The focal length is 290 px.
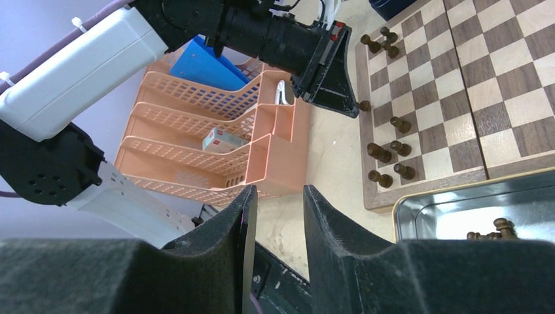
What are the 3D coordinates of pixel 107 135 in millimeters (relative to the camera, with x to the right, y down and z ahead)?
(-426, -63, 683)

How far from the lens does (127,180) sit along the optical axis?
0.415 metres

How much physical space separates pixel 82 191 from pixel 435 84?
0.457m

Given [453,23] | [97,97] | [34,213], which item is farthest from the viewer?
[34,213]

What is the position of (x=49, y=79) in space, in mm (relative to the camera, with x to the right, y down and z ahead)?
(-232, -82, 279)

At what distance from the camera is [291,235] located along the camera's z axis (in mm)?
506

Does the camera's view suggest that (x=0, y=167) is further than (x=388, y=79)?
No

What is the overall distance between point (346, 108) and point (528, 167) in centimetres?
20.2

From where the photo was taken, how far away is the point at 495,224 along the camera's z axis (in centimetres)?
26.5

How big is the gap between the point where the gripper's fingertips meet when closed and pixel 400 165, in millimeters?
221

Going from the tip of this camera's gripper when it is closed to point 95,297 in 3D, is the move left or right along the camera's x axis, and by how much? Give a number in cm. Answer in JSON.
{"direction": "left", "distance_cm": 1.8}

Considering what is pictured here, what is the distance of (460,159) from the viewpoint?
29.3cm

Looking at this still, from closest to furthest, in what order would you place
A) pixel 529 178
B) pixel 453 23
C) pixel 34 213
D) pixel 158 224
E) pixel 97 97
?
pixel 529 178 < pixel 97 97 < pixel 453 23 < pixel 158 224 < pixel 34 213

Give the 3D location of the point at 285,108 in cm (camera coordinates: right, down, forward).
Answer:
(0.5, -10.3, 55.5)

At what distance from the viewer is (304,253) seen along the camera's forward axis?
1.532 feet

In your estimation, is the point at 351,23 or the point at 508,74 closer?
the point at 508,74

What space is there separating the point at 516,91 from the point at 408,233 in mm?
172

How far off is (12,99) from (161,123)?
1.317 ft

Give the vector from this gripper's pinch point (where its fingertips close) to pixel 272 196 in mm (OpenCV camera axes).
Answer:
(-19, 55, 421)

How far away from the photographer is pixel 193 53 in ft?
2.090

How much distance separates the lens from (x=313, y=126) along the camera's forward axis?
548 mm

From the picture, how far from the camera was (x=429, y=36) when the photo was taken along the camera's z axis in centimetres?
36.8

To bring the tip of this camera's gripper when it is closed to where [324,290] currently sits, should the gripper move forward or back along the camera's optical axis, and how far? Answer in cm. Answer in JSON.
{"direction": "back", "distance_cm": 7.4}

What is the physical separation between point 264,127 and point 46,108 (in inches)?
13.42

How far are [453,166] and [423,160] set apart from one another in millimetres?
35

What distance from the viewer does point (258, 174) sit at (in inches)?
20.69

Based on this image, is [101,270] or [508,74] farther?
[508,74]
